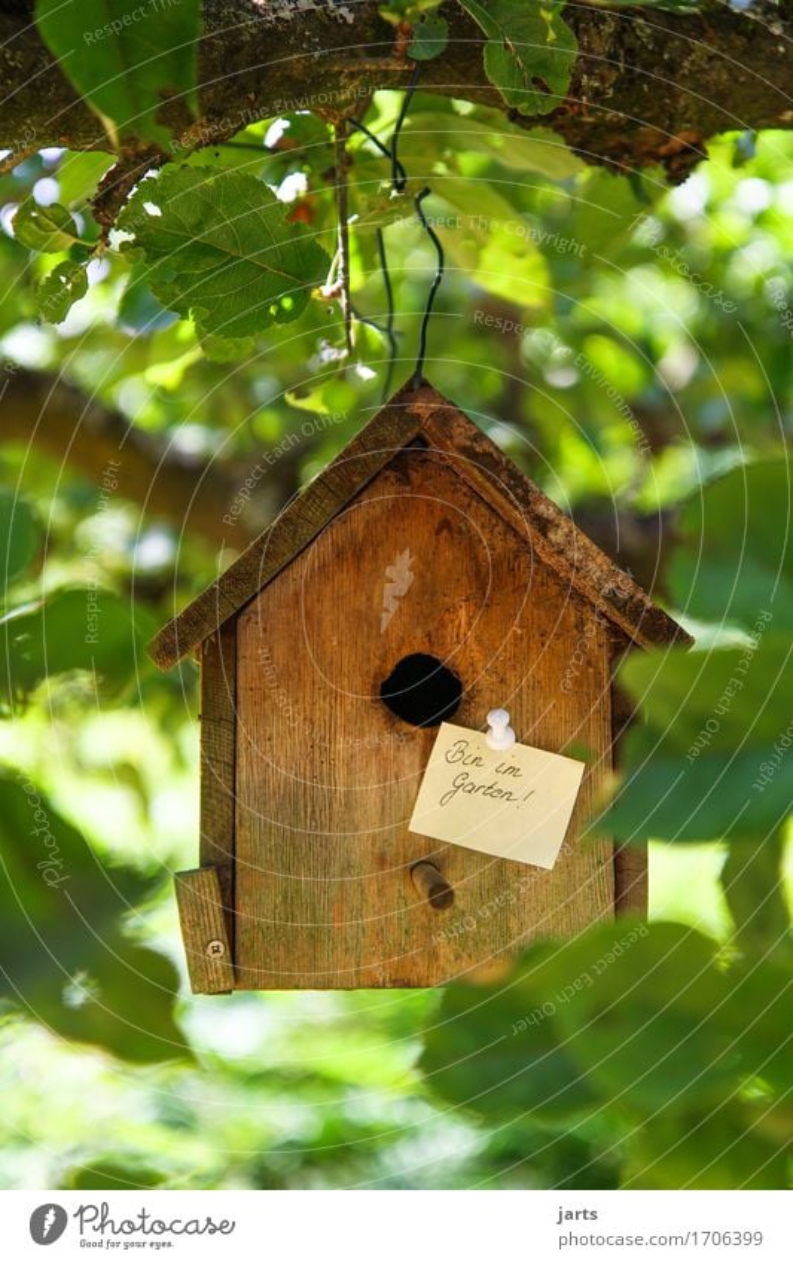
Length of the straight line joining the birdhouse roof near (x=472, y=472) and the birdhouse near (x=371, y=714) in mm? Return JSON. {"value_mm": 99}
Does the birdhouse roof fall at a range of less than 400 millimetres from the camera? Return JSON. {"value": false}
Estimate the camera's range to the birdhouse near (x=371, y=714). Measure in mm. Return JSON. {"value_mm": 786}
